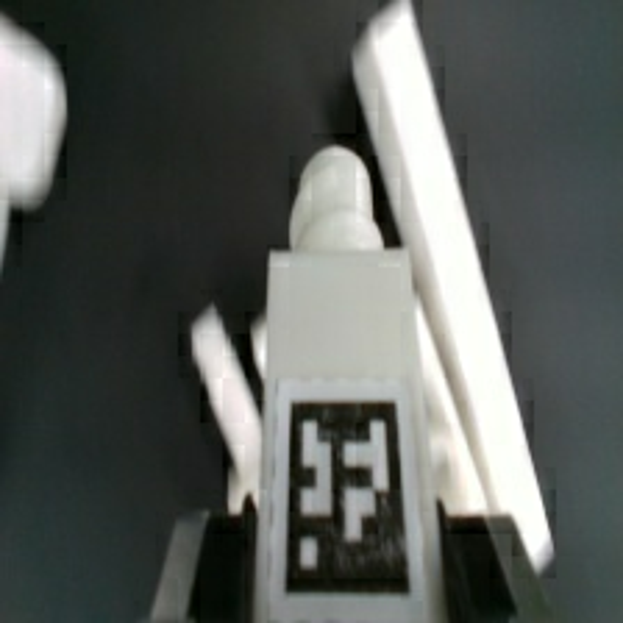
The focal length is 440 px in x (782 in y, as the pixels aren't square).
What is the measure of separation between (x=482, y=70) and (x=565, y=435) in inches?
4.82

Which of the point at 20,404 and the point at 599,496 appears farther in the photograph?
the point at 599,496

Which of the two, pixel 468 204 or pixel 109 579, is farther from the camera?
pixel 468 204

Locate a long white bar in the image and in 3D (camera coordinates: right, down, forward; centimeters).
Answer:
(438, 279), at (5.5, -0.7, 19.7)

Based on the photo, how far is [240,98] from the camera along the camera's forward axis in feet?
0.691

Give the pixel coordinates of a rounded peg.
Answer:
[335, 201]

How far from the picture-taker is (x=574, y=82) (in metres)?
0.241

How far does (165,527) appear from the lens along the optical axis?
210mm

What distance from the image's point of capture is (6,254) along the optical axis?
194mm

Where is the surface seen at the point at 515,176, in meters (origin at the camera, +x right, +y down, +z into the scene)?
(0.107, -0.039, 0.236)

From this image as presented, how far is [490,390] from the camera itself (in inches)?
8.01

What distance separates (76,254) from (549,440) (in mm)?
248

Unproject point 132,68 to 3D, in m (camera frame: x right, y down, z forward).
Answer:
(-0.084, -0.061, 0.202)

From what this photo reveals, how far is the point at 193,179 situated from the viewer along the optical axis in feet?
0.681

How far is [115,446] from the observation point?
20.5 cm

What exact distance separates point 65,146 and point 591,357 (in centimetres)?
27.7

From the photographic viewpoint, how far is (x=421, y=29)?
22.6cm

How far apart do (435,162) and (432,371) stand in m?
0.053
